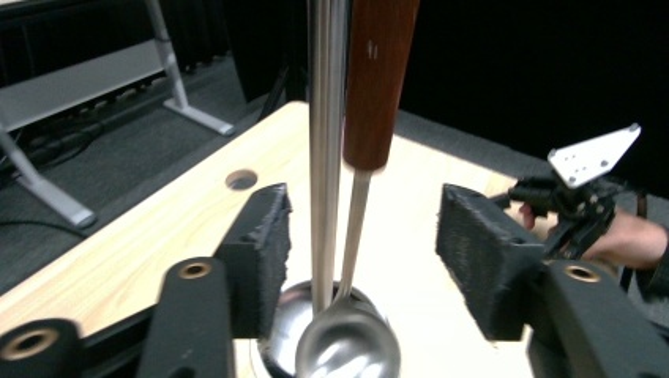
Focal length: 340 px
**Question:** From where this photo was taken, how far away is the spot at pixel (182, 118) in cm? Number only.
**Answer:** 181.1

**Question:** how far the spot at pixel (628, 27) from the spot at pixel (283, 164)
Report lengths in cm. Number only.
**Answer:** 98.3

**Question:** What's the camera depth reading for the spot at pixel (390, 238) in cm? Number only.
**Answer:** 46.6

**Question:** How much farther from the camera is the spot at pixel (175, 125) than the spot at pixel (628, 27) in cm? Number only.
**Answer:** 88.6

**Question:** Estimate how far from the lens the spot at pixel (303, 293) is. Report lengths in cm. Number only.
**Answer:** 38.9

**Question:** Let me know the depth of the spot at pixel (283, 164). Report lengths in cm. Number only.
**Answer:** 56.5

**Question:** Work out how far the spot at pixel (220, 70) is from the camera's viewpoint. Report lengths in cm. Number only.
**Answer:** 225.4

**Question:** How far would I have to move to get from the spot at pixel (182, 118) to the spot at pixel (175, 125) in a straight line in cm? Number only.
**Answer:** 6.0

